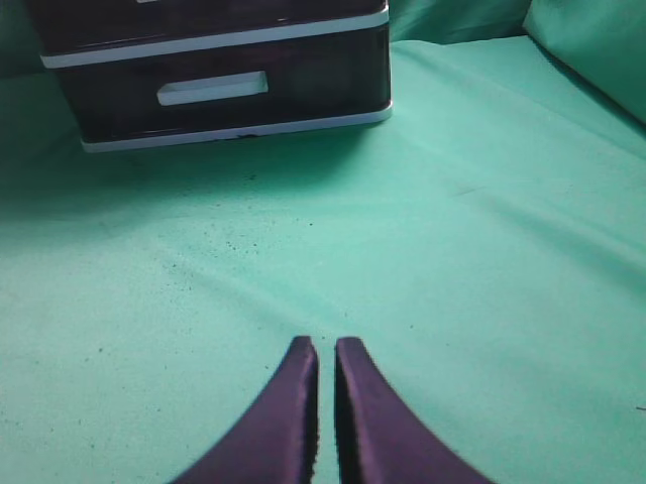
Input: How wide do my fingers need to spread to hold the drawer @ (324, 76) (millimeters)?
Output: 77 mm.
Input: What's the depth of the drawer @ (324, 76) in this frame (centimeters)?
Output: 46.6 cm.
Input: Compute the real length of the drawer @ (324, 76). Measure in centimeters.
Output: 31.9 cm.
